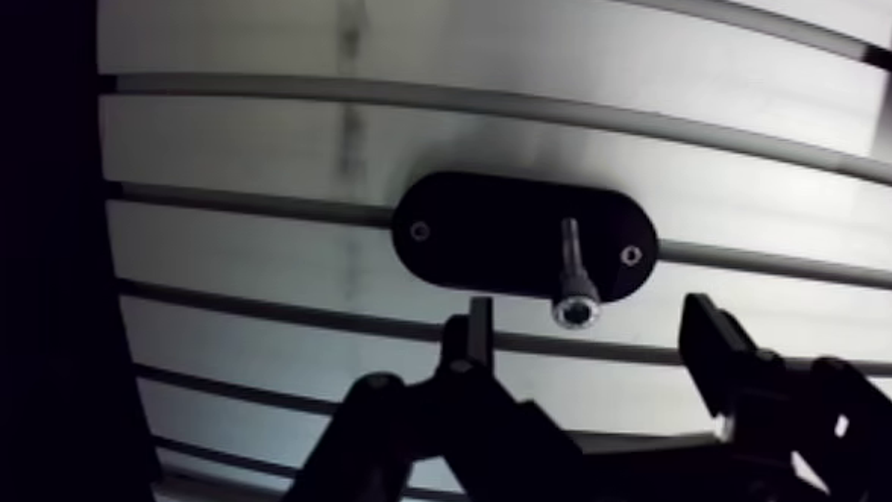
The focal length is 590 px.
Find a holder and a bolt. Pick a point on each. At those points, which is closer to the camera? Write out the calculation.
Holder: at (524, 255), depth ~ 21.8 cm
Bolt: at (572, 270), depth ~ 19.3 cm
Comparison: 19.3 < 21.8
Closer to the camera: bolt
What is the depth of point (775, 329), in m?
0.246
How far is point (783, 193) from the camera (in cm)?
22.2
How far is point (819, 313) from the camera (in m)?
0.242
